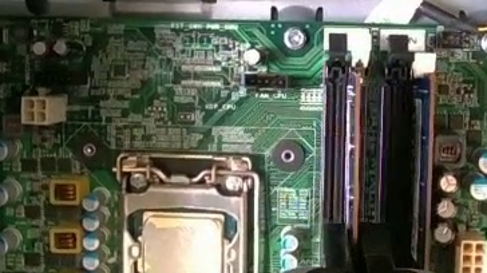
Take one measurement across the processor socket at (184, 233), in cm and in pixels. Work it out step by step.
Physical size ≈ 5.0 cm
Endpoints: (122, 237), (257, 230)
Size in the image = √((257 − 122)² + (237 − 230)²) = 135 px
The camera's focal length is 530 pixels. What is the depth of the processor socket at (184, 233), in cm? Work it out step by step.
Depth = focal length × physical size / size in the image = 530 × 5.0 / 135 = 19.6 cm
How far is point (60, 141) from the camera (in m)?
0.20
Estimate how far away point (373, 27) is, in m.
0.20
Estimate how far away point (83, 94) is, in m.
0.20
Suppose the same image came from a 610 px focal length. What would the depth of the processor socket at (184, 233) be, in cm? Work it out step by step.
Depth = focal length × physical size / size in the image = 610 × 5.0 / 135 = 22.6 cm
